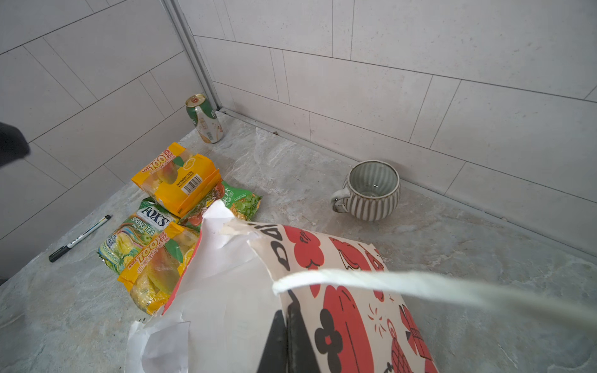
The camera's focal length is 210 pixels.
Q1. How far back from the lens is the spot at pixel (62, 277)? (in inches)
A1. 16.8 inches.

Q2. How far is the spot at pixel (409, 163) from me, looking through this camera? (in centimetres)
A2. I'd estimate 46.4 centimetres.

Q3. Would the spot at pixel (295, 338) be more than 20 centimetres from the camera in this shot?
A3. No

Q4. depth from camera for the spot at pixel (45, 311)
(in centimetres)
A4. Approximately 38.8 centimetres.

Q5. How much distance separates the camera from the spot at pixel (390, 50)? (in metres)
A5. Maybe 0.355 metres.

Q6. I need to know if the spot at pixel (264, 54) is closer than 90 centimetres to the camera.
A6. Yes

